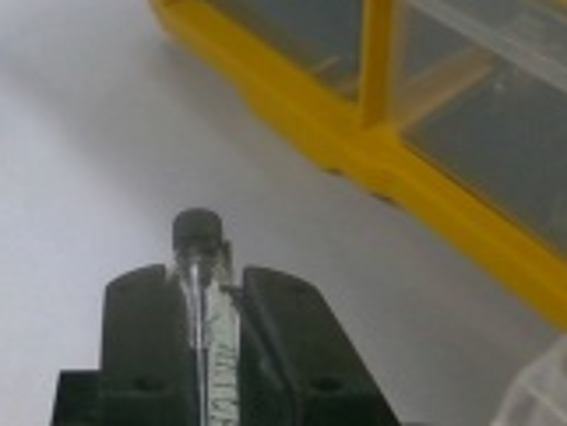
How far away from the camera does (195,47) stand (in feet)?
1.14

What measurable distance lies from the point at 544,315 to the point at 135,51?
0.22m

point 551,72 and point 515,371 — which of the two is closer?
point 551,72

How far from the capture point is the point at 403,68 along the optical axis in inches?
10.46

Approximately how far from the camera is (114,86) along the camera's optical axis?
35.7 cm

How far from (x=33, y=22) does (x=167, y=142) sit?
128 millimetres

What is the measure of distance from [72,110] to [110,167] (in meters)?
0.04

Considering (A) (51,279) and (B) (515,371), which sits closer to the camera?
(B) (515,371)

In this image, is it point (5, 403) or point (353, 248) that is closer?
point (5, 403)

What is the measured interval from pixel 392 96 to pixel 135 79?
0.14 m

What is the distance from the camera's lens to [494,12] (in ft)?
0.69

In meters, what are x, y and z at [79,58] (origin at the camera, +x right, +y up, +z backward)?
(-0.101, 0.077, -0.374)

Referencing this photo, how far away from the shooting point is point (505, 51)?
206mm

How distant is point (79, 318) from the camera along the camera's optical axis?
268mm

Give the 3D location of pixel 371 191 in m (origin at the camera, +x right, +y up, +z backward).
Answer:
(0.030, 0.007, -0.292)

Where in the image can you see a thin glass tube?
(209, 374)

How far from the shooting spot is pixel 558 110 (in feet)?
0.73

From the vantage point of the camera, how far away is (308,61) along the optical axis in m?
0.31
